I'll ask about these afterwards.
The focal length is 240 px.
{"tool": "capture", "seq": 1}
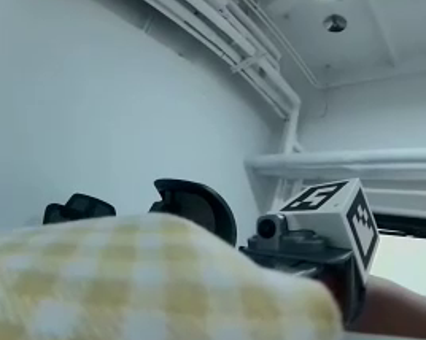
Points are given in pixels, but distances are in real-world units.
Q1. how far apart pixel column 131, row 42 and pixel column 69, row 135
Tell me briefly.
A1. Estimated: 1.03 m.

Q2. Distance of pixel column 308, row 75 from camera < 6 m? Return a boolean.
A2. True

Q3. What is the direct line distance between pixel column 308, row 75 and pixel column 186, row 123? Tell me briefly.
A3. About 1.57 m, straight-line.

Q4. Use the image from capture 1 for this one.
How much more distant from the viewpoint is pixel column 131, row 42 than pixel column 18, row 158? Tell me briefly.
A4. Roughly 0.68 m.

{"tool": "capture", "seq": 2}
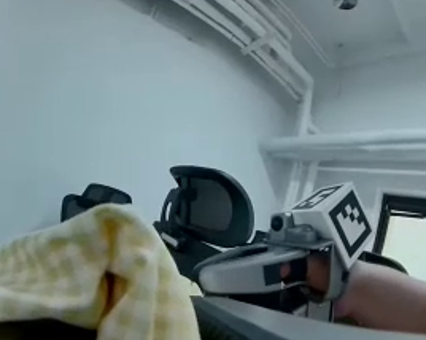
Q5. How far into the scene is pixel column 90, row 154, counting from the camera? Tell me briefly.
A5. Around 1.56 m.

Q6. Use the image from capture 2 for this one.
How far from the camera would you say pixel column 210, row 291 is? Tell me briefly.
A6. Approximately 0.20 m.

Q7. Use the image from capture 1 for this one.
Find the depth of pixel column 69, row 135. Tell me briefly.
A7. Its depth is about 1.47 m.

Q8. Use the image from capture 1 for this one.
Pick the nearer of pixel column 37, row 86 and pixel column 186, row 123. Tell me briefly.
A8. Pixel column 37, row 86.

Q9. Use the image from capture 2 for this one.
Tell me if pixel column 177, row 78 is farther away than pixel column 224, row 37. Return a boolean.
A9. False

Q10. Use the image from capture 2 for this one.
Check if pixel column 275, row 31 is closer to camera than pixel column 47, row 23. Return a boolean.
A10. False

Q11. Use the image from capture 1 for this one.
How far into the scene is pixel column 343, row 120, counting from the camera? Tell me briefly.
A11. It's 2.57 m away.

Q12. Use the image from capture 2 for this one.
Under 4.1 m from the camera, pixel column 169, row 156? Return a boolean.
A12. True

